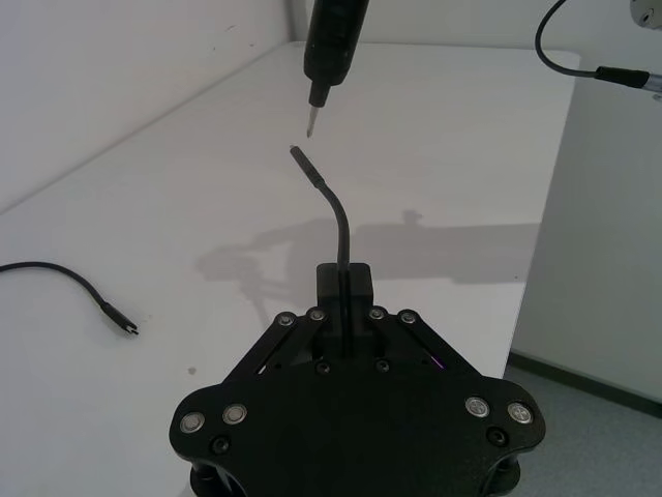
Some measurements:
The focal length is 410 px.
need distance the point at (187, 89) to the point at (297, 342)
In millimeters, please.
606 mm.
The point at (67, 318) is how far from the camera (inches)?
12.2 in.
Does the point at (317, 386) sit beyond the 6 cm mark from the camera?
Yes.
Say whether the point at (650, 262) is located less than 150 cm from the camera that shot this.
Yes.
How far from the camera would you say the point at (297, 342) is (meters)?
0.139 m.
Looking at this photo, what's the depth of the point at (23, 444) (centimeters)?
23.9 cm.
